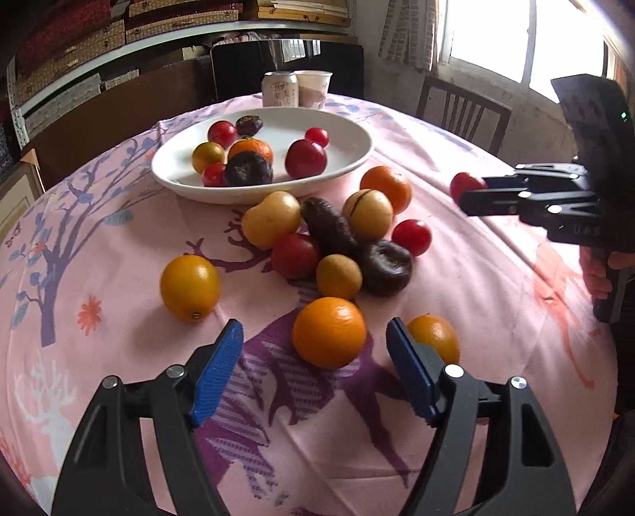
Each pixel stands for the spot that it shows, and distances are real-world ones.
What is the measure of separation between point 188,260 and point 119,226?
142 mm

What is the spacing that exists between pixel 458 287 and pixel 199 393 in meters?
0.18

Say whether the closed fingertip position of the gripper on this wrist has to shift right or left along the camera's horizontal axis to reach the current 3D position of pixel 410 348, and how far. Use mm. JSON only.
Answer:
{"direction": "right", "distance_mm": 38}

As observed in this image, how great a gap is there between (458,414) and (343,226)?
0.399ft

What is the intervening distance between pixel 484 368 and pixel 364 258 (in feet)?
0.36

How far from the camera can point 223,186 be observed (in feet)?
0.65

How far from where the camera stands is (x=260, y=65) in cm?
177.4

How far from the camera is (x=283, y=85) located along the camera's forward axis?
32.5cm

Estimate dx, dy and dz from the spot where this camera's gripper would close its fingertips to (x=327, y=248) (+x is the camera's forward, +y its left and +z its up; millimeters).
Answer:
(19, -8, 43)

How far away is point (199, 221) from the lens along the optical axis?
0.631ft

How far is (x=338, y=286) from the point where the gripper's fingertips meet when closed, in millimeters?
26

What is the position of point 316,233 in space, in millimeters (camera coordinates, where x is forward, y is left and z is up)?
(148, -1, 17)

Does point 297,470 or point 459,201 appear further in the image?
point 459,201

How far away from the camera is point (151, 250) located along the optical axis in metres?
0.17

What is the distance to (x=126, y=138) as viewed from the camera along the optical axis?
69.0cm

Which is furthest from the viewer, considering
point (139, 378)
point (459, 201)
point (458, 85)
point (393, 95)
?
point (393, 95)

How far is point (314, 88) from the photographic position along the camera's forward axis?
1.173 ft

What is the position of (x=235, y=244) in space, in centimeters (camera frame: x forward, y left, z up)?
(17.7, 5.9, 1.3)

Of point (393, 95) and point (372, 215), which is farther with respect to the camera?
point (393, 95)

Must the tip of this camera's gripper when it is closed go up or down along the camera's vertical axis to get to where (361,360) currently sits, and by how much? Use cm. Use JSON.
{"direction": "down", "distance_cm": 2.0}

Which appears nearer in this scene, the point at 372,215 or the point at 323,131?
the point at 372,215

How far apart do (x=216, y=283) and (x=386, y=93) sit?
5.450 ft

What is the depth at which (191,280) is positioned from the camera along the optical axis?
11.8 centimetres

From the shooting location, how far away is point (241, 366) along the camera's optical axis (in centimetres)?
12.1

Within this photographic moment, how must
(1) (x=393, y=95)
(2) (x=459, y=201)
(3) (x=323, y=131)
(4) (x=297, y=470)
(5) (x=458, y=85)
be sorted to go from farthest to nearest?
(1) (x=393, y=95), (5) (x=458, y=85), (3) (x=323, y=131), (2) (x=459, y=201), (4) (x=297, y=470)

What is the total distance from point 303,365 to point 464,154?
39.6cm

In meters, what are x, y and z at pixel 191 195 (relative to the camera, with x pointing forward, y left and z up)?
(0.174, 0.098, 0.054)
